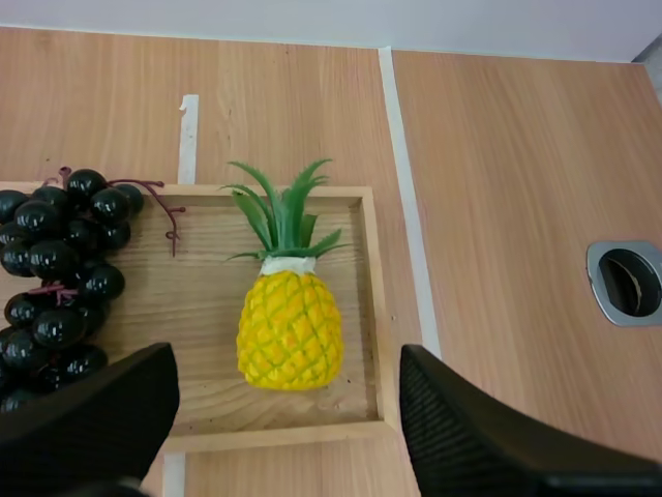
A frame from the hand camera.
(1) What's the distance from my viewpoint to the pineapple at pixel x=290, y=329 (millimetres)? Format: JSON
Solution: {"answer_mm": 197}
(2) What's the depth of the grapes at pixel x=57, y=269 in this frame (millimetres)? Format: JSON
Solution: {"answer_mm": 193}
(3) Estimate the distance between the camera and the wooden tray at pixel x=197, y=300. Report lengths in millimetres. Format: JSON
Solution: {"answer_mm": 253}
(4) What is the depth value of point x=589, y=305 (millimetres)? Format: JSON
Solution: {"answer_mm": 300}
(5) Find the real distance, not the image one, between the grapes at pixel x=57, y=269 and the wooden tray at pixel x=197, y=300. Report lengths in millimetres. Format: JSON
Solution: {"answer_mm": 80}
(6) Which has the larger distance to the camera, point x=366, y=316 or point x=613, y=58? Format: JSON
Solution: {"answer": "point x=613, y=58"}
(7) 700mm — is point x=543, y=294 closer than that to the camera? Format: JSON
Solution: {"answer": true}
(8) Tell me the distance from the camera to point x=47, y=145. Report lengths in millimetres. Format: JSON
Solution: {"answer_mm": 282}
